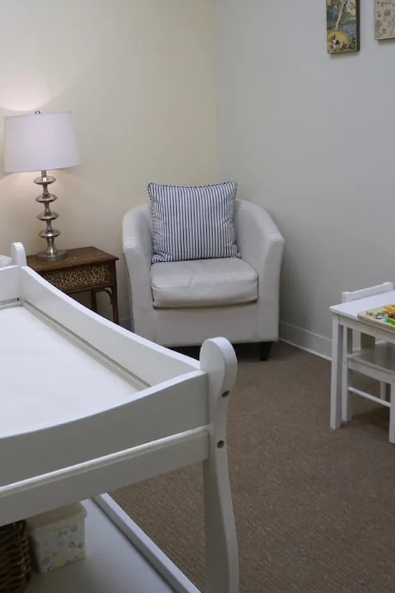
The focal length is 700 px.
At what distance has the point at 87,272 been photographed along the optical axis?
12.0ft

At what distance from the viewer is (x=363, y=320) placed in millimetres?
2653

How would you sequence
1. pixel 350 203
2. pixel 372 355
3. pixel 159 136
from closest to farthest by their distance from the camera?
pixel 372 355 < pixel 350 203 < pixel 159 136

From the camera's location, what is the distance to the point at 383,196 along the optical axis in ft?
10.5

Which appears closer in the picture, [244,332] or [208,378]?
[208,378]

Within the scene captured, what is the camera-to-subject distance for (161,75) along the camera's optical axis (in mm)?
4080

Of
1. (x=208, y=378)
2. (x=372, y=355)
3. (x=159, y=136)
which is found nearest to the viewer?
(x=208, y=378)

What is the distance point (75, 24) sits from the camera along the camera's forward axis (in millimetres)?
3782

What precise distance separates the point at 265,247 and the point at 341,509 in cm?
147

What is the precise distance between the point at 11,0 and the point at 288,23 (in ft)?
4.66

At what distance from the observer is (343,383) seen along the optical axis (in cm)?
288

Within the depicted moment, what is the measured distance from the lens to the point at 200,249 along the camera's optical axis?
384 centimetres

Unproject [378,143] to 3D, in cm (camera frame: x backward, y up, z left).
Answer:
(-316, 68, -80)

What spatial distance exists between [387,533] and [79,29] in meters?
2.95

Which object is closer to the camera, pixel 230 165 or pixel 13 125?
pixel 13 125

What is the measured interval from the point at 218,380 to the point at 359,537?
131cm

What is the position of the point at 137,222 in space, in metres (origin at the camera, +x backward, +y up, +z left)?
(-3.82, 0.40, 0.33)

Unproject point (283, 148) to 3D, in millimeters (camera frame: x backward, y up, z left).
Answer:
(-3746, 783, -454)

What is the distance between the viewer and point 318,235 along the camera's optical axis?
11.9 ft

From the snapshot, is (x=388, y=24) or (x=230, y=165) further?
(x=230, y=165)

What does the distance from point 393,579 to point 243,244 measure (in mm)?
2162

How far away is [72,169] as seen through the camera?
12.8ft

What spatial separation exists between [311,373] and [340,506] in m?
1.15
